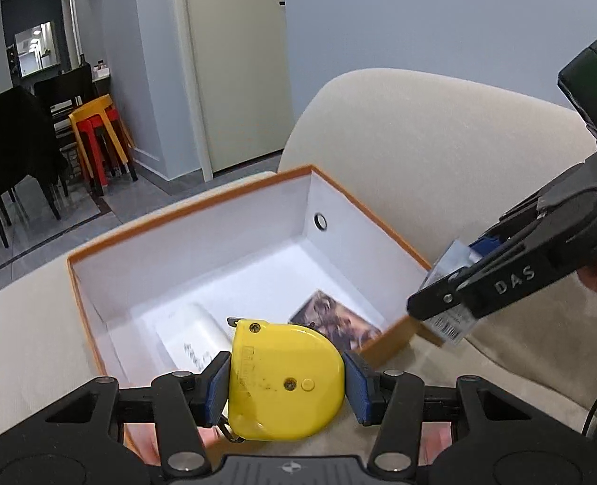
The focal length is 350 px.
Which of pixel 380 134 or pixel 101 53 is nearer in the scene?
pixel 380 134

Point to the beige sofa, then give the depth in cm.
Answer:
[421,149], 42.3 cm

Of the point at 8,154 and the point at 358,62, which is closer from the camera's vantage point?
the point at 358,62

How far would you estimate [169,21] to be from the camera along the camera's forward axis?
4.639ft

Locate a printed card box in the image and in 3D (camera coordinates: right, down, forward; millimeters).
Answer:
(336, 321), at (40, 81, 358)

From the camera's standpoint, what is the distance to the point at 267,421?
11.4cm

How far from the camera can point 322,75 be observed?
0.804 meters

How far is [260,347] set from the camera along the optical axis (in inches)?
4.92

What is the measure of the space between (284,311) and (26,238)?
198.5 centimetres

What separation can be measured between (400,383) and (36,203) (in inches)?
108.93

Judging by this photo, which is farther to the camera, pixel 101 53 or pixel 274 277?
pixel 101 53

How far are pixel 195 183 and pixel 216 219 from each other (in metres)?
1.649

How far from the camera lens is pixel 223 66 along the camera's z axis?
1.727 m

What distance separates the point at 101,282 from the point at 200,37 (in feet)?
5.582

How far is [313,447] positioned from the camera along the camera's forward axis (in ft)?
0.898

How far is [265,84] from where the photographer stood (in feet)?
6.382

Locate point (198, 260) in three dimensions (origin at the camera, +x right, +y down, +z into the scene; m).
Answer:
(-0.112, 0.019, 0.383)

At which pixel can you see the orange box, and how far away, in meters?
(214, 215), 0.356 meters

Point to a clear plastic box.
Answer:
(450, 267)

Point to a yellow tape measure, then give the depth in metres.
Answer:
[287,385], 0.119 metres

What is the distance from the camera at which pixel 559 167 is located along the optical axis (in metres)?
0.304

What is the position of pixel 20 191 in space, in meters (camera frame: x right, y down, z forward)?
(-2.374, -0.502, 2.328)

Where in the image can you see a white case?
(195, 338)
